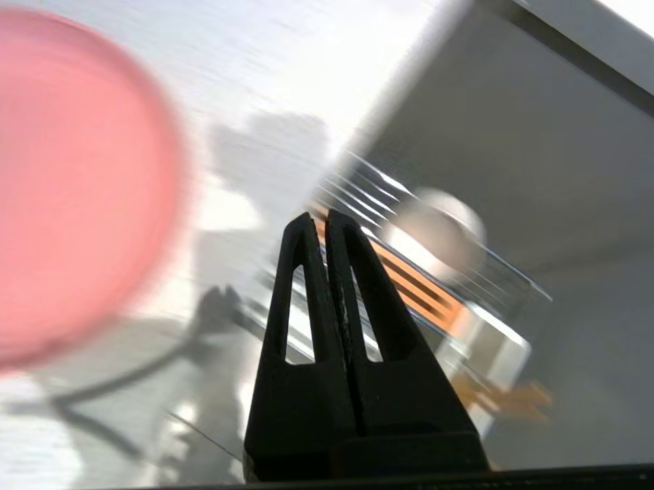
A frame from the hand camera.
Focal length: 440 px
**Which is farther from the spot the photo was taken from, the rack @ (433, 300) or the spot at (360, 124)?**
The rack @ (433, 300).

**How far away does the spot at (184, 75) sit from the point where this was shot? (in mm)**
Roughly 285 mm.

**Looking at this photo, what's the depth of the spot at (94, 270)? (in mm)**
Roughly 241 mm.

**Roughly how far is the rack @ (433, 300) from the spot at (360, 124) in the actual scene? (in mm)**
Roughly 352 mm.

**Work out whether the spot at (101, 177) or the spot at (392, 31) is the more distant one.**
The spot at (392, 31).

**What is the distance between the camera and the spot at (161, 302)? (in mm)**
Roughly 248 mm.

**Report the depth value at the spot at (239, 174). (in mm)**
Roughly 275 mm.

